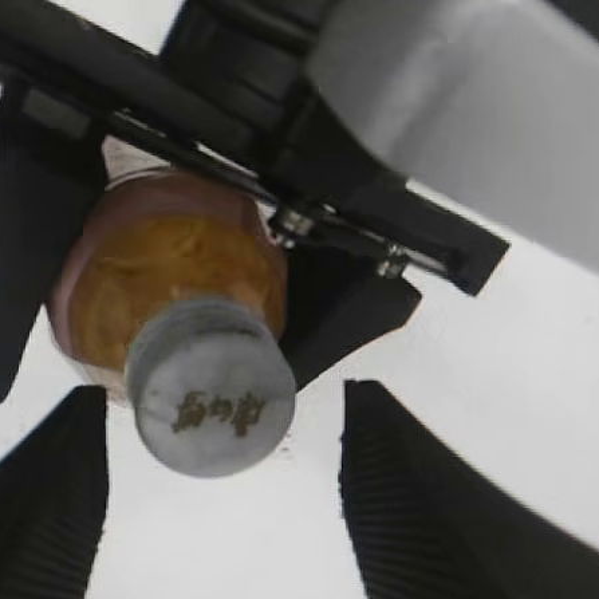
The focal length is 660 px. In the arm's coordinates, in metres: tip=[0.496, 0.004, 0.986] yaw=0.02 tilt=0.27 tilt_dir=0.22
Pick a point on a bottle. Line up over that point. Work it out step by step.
Bottle: at (177, 355)
Spot straight below the gripper: (230, 435)
Offset right in the picture ≈ -0.010 m
Offset up in the picture ≈ 0.018 m
Picture right, in the arm's axes = (cos(yaw), sin(yaw)) = (cos(0.02), sin(0.02)) = (1.000, 0.020)
Picture up, in the arm's axes = (-sin(yaw), cos(yaw)) = (-0.020, 1.000)
Move = offset right × picture right + offset up × picture up = -0.010 × (1.000, 0.020) + 0.018 × (-0.020, 1.000) = (-0.010, 0.018) m
Target = tip + move = (0.496, 0.004) + (-0.010, 0.018) = (0.486, 0.022) m
Distance to move = √((-0.010)² + 0.018²) = 0.021 m
Lined up before moving (within 0.02 m)? 0.021 ≥ 0.02, so no
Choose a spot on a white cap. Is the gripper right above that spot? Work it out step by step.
White cap: at (211, 382)
Spot straight below the gripper: (230, 435)
Offset right in the picture ≈ -0.004 m
Offset up in the picture ≈ 0.013 m
Picture right, in the arm's axes = (cos(yaw), sin(yaw)) = (cos(0.02), sin(0.02)) = (1.000, 0.020)
Picture up, in the arm's axes = (-sin(yaw), cos(yaw)) = (-0.020, 1.000)
Move = offset right × picture right + offset up × picture up = -0.004 × (1.000, 0.020) + 0.013 × (-0.020, 1.000) = (-0.004, 0.013) m
Target = tip + move = (0.496, 0.004) + (-0.004, 0.013) = (0.492, 0.017) m
Distance to move = √((-0.004)² + 0.013²) = 0.014 m
Lined up (within 0.02 m)? 0.014 < 0.02, so yes
